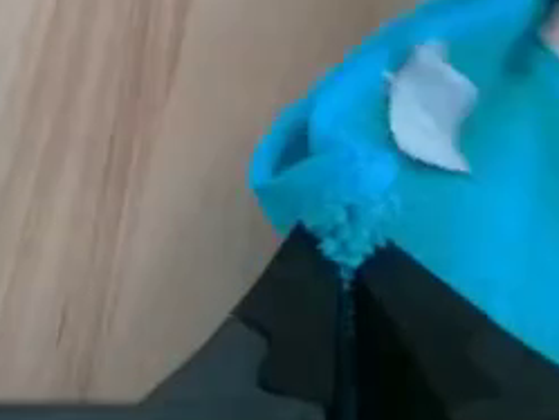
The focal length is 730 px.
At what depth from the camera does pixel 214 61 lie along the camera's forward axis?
15.7 cm

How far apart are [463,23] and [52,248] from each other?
10.3cm

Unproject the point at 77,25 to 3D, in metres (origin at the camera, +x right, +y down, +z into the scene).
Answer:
(-0.041, -0.037, 0.143)

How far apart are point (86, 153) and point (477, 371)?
9.1cm

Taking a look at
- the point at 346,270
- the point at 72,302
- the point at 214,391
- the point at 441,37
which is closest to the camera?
the point at 214,391

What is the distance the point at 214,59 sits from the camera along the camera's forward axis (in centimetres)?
15.7

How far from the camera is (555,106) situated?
0.199 meters

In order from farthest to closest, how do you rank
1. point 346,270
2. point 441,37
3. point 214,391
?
point 441,37 > point 346,270 > point 214,391

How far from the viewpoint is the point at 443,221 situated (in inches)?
6.62

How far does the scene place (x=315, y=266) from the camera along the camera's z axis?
0.089 m

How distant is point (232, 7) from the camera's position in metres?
0.165

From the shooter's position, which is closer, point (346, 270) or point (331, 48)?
point (346, 270)

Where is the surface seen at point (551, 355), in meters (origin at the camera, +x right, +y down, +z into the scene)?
(0.062, 0.033, 0.170)

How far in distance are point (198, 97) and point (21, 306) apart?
5.6 centimetres

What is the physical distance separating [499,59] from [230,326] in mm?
137

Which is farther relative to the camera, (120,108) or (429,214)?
(429,214)

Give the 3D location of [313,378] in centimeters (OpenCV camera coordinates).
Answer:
(0.3, 1.4, 6.4)

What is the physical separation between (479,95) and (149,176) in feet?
0.299

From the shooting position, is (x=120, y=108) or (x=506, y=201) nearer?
(x=120, y=108)

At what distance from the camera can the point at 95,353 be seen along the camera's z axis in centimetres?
12.3

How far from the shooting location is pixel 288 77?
0.166 m

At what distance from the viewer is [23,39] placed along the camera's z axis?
0.137m

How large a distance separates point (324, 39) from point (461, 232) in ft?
0.186
